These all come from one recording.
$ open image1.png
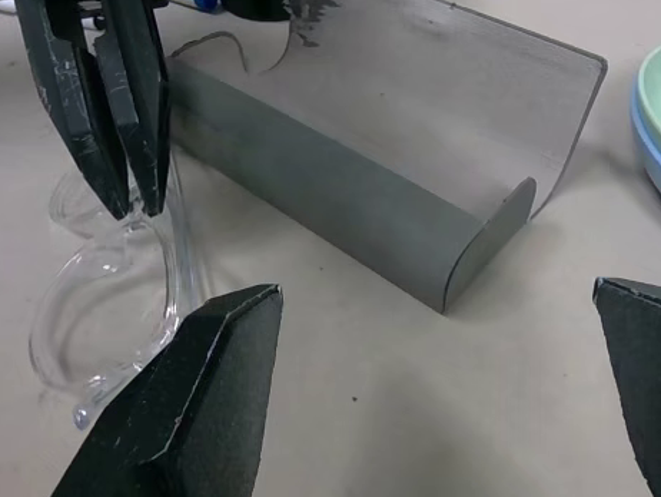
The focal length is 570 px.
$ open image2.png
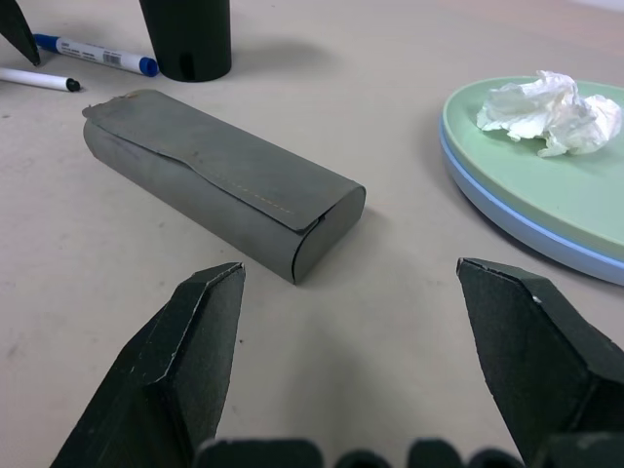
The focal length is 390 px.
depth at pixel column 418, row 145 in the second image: 249mm
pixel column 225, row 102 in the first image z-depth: 202mm
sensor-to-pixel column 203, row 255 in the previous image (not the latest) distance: 194mm
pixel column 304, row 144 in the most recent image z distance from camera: 241mm
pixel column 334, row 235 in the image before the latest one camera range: 190mm
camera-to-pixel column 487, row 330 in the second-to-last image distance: 171mm
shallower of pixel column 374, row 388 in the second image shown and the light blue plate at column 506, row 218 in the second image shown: Pixel column 374, row 388 in the second image shown
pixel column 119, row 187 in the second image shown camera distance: 208mm
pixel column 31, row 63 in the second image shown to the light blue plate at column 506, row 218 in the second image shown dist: 362mm
